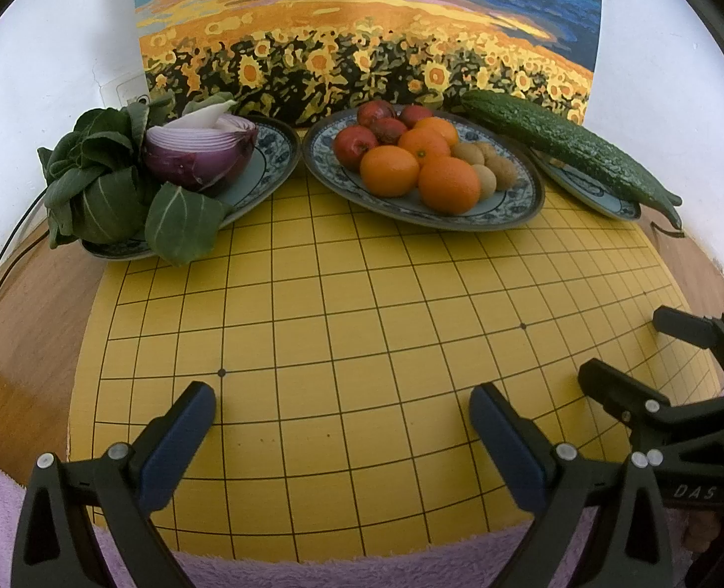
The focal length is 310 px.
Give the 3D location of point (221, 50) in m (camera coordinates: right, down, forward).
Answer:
(-0.118, -0.216, 0.182)

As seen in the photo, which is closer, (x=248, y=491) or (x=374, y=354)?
(x=248, y=491)

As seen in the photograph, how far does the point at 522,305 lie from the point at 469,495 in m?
0.098

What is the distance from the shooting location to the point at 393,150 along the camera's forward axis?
160 millimetres

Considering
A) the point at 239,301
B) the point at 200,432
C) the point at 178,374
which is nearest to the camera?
the point at 200,432

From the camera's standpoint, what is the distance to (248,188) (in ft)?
0.587

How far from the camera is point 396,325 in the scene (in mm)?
135

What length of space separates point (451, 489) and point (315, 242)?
13.6 cm

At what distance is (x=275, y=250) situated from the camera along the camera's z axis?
158 millimetres

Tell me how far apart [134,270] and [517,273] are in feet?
0.741

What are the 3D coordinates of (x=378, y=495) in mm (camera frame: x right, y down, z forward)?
(7, 73, 93)

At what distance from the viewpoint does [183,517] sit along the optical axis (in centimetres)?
7.8

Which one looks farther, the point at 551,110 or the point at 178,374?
the point at 551,110

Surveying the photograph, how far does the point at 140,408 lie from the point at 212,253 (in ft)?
0.305

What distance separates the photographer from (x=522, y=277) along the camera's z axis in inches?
6.17

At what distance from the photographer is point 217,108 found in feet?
0.476

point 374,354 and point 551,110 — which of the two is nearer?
point 374,354

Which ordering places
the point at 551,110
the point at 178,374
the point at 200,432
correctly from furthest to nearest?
the point at 551,110 → the point at 178,374 → the point at 200,432

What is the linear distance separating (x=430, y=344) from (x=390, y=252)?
0.182 ft

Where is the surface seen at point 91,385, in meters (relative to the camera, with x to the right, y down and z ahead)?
(-0.135, 0.046, 0.103)

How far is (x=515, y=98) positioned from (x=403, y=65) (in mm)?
110

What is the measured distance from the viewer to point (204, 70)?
192 millimetres

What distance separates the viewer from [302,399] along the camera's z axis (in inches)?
4.46
